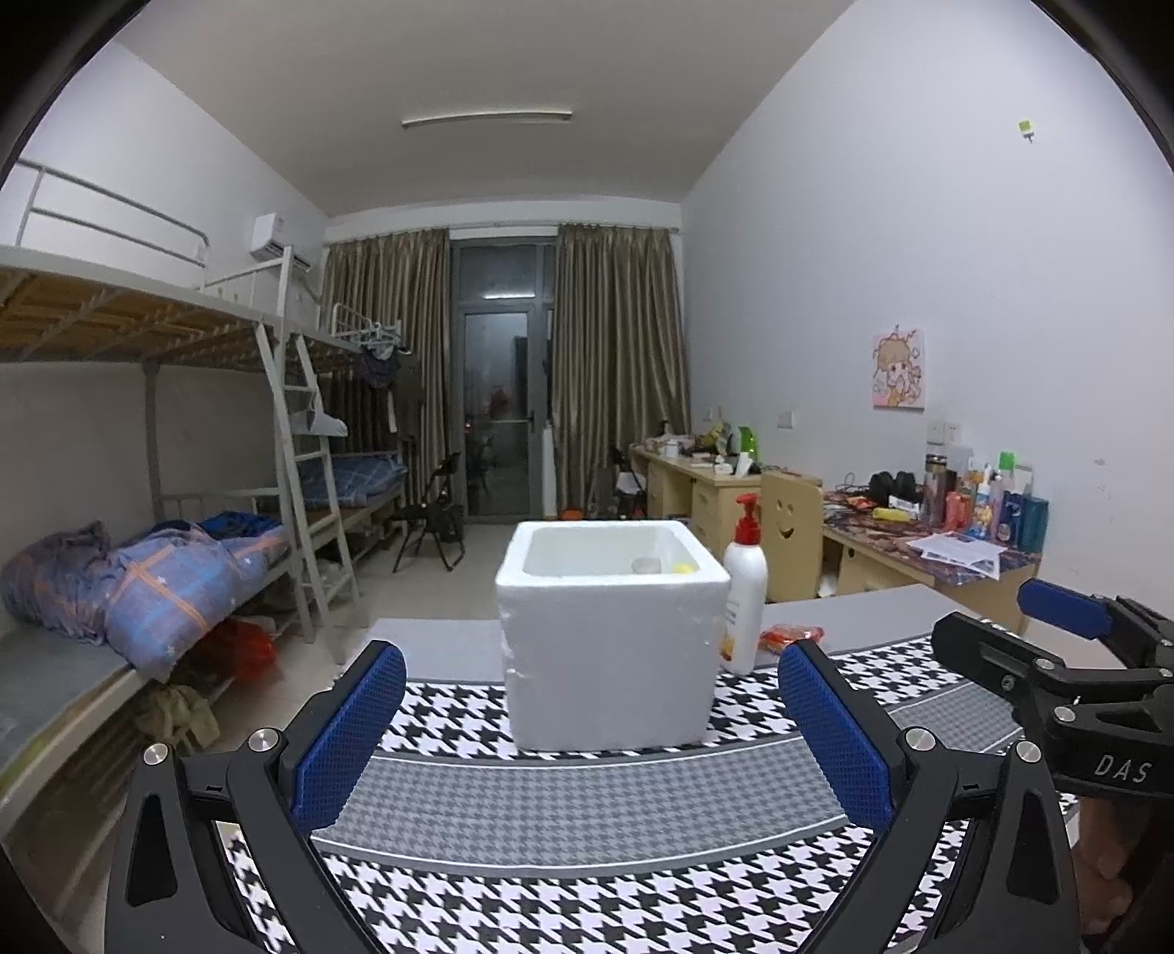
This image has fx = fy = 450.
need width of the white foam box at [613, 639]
16.6 cm
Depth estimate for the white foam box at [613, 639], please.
32.0 cm
